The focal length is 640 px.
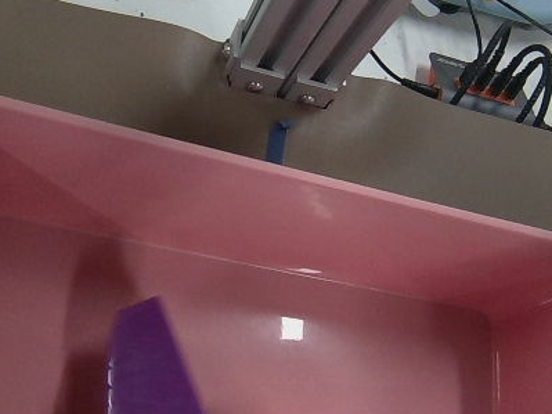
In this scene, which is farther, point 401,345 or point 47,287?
point 401,345

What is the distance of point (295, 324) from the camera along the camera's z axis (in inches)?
13.50

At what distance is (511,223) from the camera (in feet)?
0.948

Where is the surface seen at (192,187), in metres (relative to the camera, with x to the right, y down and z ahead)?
(-0.035, -0.008, 0.274)

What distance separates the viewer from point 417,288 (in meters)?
0.362

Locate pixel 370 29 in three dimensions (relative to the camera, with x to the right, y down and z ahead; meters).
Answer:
(0.048, -0.090, 0.329)

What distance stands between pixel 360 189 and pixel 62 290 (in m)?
0.151

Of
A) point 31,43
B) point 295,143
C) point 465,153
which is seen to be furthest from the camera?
point 465,153

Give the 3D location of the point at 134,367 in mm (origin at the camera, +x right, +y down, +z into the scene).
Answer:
(-59, 67, 268)

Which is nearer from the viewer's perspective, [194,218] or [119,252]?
[194,218]

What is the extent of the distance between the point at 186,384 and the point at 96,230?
9.7 centimetres

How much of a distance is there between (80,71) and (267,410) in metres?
0.207

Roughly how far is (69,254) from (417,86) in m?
0.338

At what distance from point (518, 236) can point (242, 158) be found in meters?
0.132

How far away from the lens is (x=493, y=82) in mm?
557

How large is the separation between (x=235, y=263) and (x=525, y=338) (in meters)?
0.167

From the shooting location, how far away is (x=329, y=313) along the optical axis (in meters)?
0.352

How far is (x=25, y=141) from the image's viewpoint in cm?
25.0

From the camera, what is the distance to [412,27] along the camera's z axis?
23.52 inches

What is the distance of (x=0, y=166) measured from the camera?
10.61 inches

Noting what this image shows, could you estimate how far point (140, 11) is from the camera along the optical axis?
0.506 m

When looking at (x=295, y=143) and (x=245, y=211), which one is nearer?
(x=245, y=211)

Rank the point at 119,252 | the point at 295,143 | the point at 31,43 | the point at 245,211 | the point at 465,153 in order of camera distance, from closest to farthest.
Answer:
the point at 245,211 → the point at 119,252 → the point at 31,43 → the point at 295,143 → the point at 465,153
